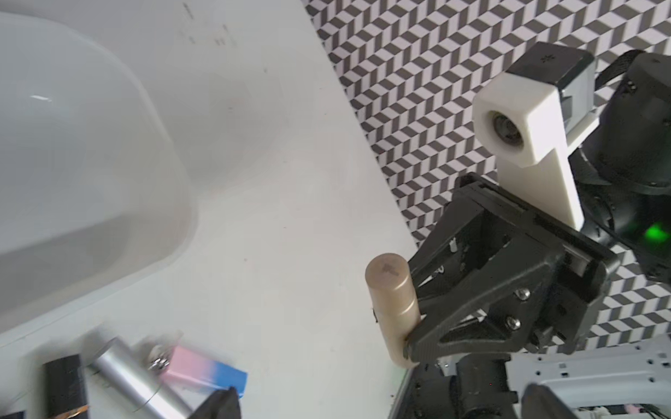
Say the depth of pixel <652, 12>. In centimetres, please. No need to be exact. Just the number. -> 51
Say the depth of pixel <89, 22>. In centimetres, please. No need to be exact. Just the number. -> 35
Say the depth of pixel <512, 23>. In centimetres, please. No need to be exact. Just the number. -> 60
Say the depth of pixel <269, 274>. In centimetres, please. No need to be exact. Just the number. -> 41
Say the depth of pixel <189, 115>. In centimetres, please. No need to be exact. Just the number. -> 40
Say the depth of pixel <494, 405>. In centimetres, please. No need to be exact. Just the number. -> 44
